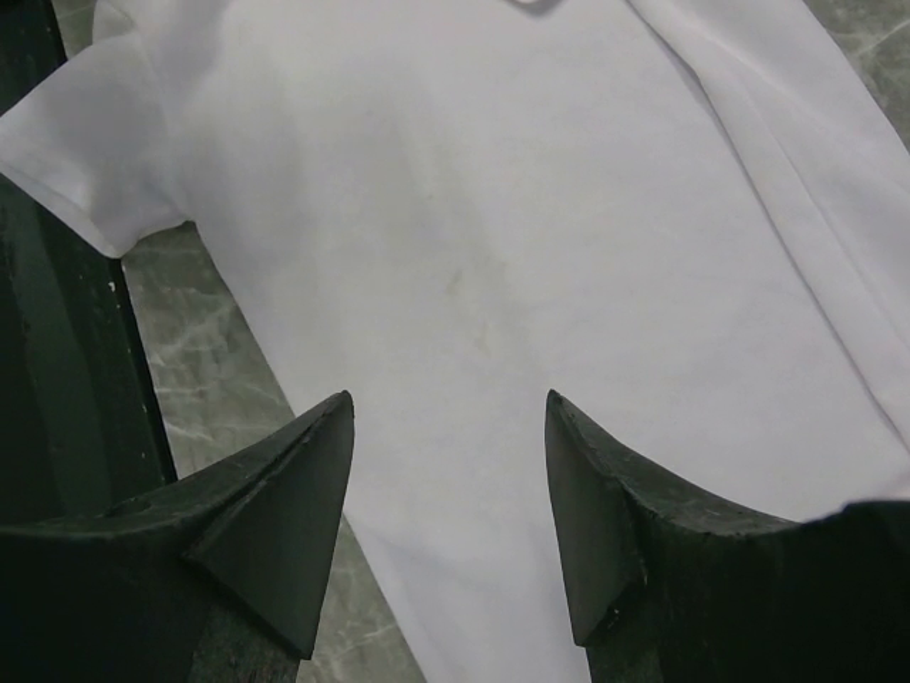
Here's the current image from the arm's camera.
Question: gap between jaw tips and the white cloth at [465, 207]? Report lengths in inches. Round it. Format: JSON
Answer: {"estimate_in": 8}

